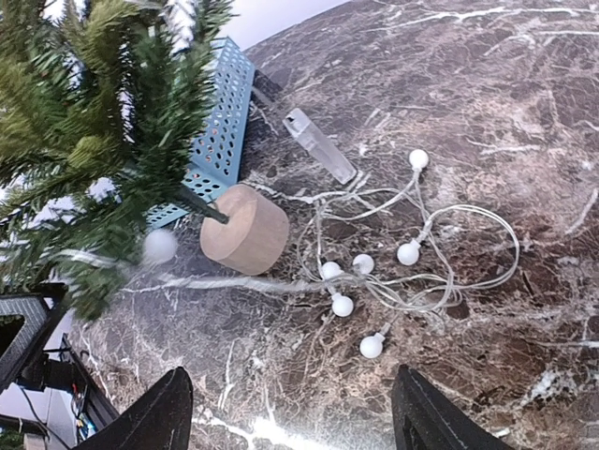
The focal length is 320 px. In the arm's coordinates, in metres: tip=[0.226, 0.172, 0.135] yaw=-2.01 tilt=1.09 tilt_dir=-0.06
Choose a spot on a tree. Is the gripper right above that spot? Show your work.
Tree: pixel (136, 121)
Going straight down, the gripper lands at: (408, 383)
Error right in the image ≈ -0.081 m
Error up in the image ≈ 0.138 m
Image right, in the arm's axes = (cos(yaw), sin(yaw)) = (cos(-2.01), sin(-2.01)) = (-0.425, -0.905)
Image up, in the arm's axes = (-sin(yaw), cos(yaw)) = (0.905, -0.425)
Move = error right × image right + error up × image up = -0.081 × (-0.425, -0.905) + 0.138 × (0.905, -0.425) = (0.159, 0.015) m
Target = tip + move = (0.226, 0.172) + (0.159, 0.015) = (0.385, 0.187) m
Length of the move = √(0.159² + 0.015²) = 0.160 m
Lined up (within 0.02 m)? 0.160 ≥ 0.02, so no
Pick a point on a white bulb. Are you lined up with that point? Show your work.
White bulb: pixel (342, 304)
Going straight down, the gripper lands at: (408, 383)
Error right in the image ≈ -0.041 m
Error up in the image ≈ 0.062 m
Image right, in the arm's axes = (cos(yaw), sin(yaw)) = (cos(-2.01), sin(-2.01)) = (-0.425, -0.905)
Image up, in the arm's axes = (-sin(yaw), cos(yaw)) = (0.905, -0.425)
Move = error right × image right + error up × image up = -0.041 × (-0.425, -0.905) + 0.062 × (0.905, -0.425) = (0.074, 0.011) m
Target = tip + move = (0.226, 0.172) + (0.074, 0.011) = (0.300, 0.183) m
Length of the move = √(0.074² + 0.011²) = 0.075 m
Lined up (within 0.02 m)? 0.075 ≥ 0.02, so no
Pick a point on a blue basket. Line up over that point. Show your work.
Blue basket: pixel (215, 155)
Going straight down, the gripper lands at: (408, 383)
Error right in the image ≈ -0.173 m
Error up in the image ≈ 0.253 m
Image right, in the arm's axes = (cos(yaw), sin(yaw)) = (cos(-2.01), sin(-2.01)) = (-0.425, -0.905)
Image up, in the arm's axes = (-sin(yaw), cos(yaw)) = (0.905, -0.425)
Move = error right × image right + error up × image up = -0.173 × (-0.425, -0.905) + 0.253 × (0.905, -0.425) = (0.302, 0.049) m
Target = tip + move = (0.226, 0.172) + (0.302, 0.049) = (0.528, 0.221) m
Length of the move = √(0.302² + 0.049²) = 0.306 m
Lined up to begin with (within 0.02 m)? 0.306 ≥ 0.02, so no
